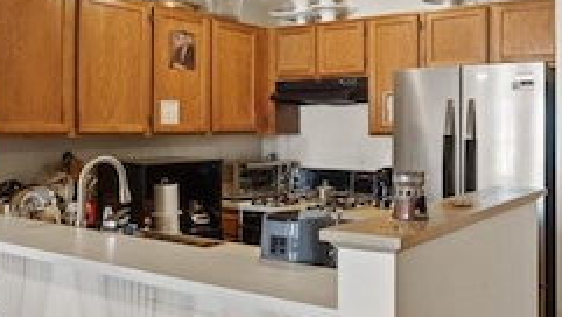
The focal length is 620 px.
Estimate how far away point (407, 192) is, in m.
1.422
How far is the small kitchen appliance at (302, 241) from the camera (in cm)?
177.1
